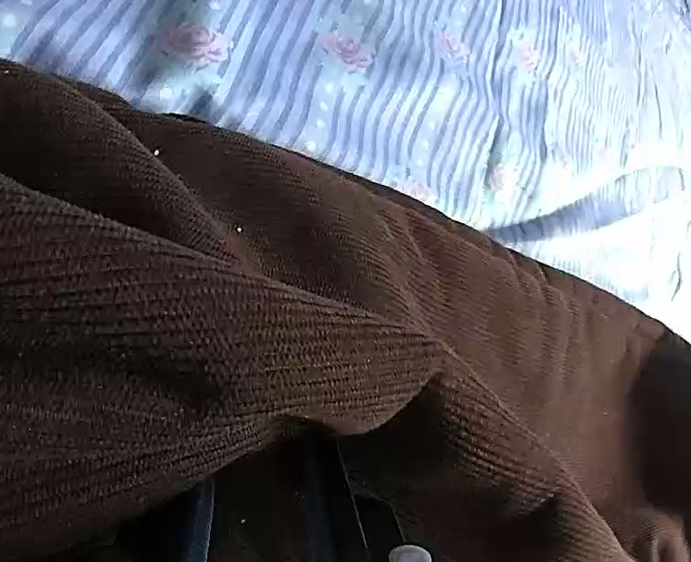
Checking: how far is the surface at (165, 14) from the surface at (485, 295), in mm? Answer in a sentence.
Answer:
A string stretched from the surface at (165, 14) to the surface at (485, 295) would measure 159 millimeters.
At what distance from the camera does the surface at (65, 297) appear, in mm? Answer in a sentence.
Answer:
The distance between the lens and the surface at (65, 297) is 70 millimeters.
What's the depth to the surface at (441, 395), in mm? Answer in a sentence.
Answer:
Seen from the camera, the surface at (441, 395) lies at a depth of 124 millimeters.
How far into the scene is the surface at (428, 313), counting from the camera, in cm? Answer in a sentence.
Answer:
Measured from the camera, the surface at (428, 313) is 20.1 centimeters away.
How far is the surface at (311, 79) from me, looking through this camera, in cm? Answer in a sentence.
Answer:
The surface at (311, 79) sits 19.0 centimeters from the camera.
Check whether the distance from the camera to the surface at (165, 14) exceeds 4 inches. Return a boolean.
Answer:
true
